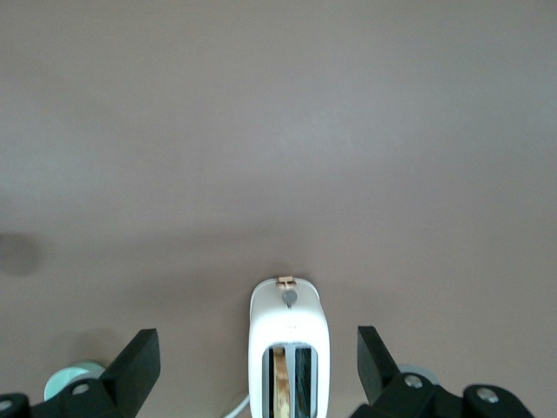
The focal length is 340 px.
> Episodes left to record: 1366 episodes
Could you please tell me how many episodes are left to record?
1366 episodes
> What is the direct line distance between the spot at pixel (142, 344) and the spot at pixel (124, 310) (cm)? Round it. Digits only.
63
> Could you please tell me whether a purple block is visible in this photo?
No, there is no purple block in view.
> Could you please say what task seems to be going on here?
The gripper seems to be working at a toaster, perhaps handling the bread in it.
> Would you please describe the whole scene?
A white toaster with two slots sits on a plain greyish-beige surface, with what looks like a slice of bread in one slot. Two black gripper fingers reach in from the lower left and lower right. A pale turquoise rounded object is partly hidden behind the left finger, and a pale rounded edge shows behind the right one.
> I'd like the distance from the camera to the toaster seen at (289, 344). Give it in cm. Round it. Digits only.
55
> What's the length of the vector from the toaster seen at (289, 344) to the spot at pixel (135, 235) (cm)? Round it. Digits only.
37
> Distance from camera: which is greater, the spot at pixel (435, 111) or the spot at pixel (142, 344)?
spot at pixel (435, 111)
